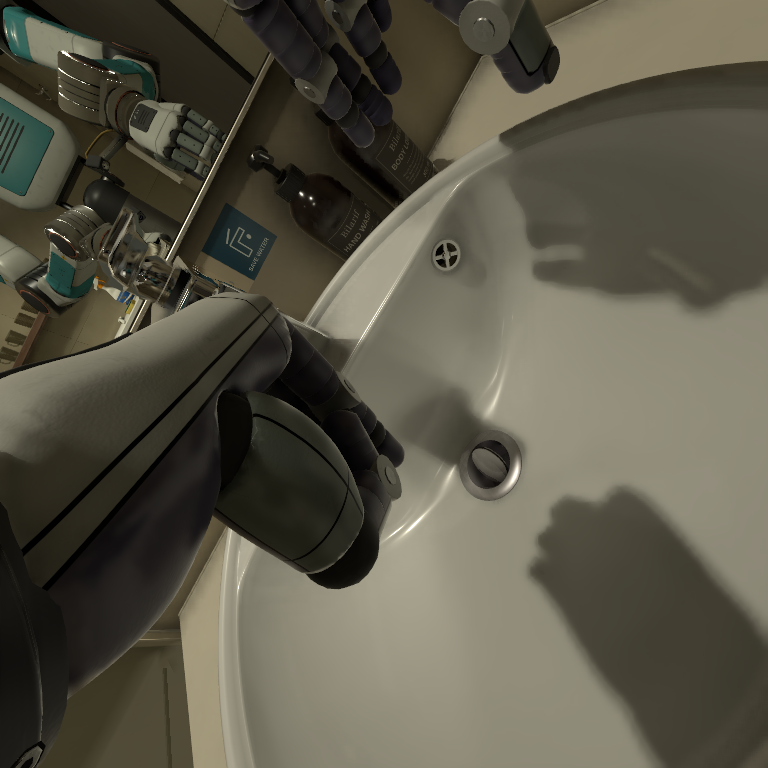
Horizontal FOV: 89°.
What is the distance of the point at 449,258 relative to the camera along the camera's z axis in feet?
1.042

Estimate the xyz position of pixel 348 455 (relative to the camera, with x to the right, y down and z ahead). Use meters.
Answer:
(-0.012, 0.025, 0.133)

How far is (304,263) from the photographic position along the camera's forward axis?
46.0cm

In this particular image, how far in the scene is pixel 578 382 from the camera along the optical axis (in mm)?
299

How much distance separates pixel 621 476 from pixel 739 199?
166 millimetres

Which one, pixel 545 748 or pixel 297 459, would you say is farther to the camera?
pixel 545 748

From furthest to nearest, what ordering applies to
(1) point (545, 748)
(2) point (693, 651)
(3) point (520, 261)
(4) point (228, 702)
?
1. (3) point (520, 261)
2. (4) point (228, 702)
3. (1) point (545, 748)
4. (2) point (693, 651)

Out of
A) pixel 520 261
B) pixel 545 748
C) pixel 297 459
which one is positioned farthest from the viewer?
pixel 520 261

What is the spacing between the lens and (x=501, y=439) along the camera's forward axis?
337 millimetres

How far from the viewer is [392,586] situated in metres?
0.339

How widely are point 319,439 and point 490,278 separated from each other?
11.48 inches

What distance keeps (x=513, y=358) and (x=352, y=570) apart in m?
0.288

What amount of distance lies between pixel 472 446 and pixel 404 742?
8.46 inches

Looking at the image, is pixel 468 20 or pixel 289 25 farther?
pixel 289 25

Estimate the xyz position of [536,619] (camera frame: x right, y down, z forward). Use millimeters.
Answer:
(102, 158, 260)

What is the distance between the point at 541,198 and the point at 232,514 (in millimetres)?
298

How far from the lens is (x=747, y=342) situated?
0.206m

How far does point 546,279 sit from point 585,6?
28.6cm

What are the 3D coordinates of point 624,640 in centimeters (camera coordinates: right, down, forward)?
(13.5, 14.4, 21.7)

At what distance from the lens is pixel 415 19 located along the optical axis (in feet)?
1.409

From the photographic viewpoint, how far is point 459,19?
119 millimetres

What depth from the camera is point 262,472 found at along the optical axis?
0.259 ft

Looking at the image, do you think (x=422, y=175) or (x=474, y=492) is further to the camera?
(x=422, y=175)
